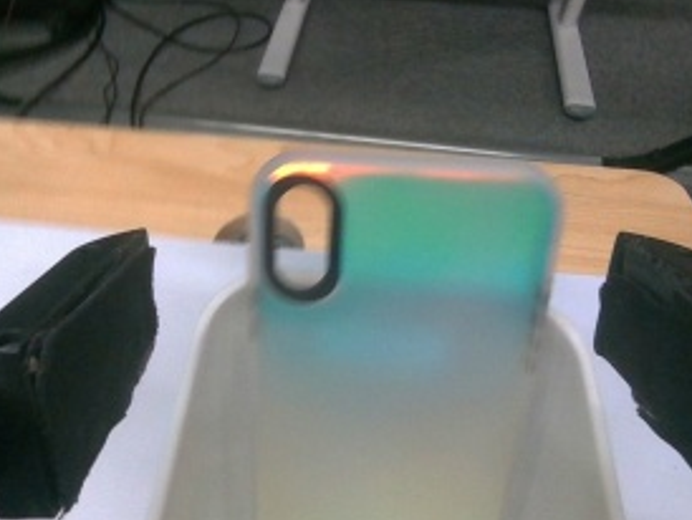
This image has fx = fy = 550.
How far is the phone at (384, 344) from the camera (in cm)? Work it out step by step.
True span ≈ 7.0 cm
Endpoints: (256, 344), (529, 344)
Span in pixels = 529 - 256 = 273 px
Depth = focal length · true span / span in pixels = 550 · 7.0 / 273 = 14.1 cm
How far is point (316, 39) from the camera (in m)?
1.504
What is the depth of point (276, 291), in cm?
13.8
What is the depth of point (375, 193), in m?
0.127
